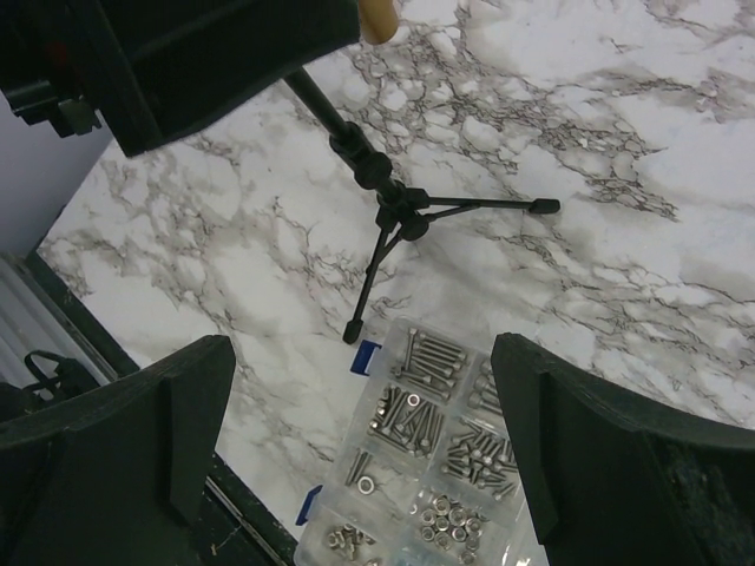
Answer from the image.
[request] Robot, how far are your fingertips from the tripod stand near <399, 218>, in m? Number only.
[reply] 0.203
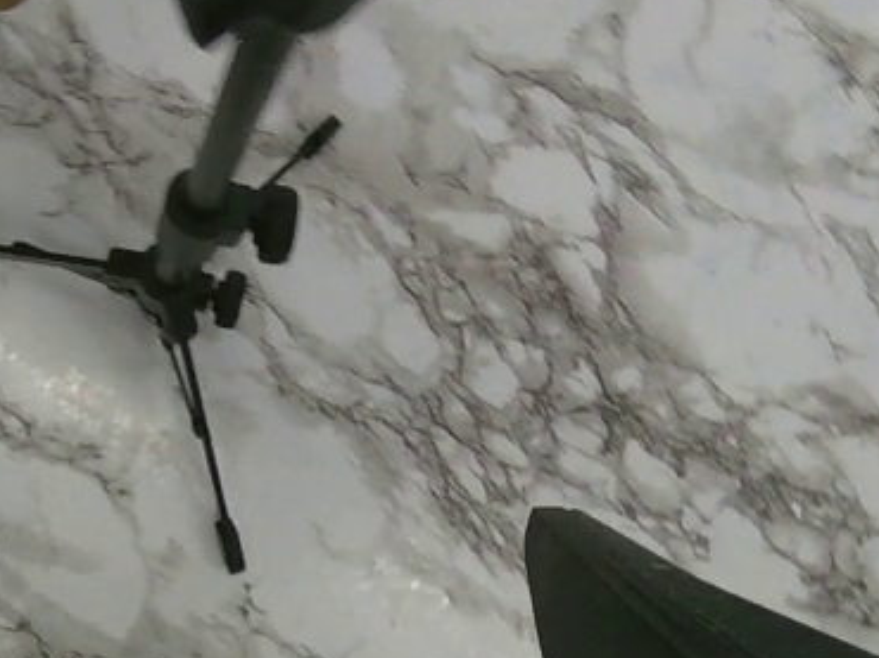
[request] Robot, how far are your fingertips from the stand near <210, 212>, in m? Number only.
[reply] 0.143
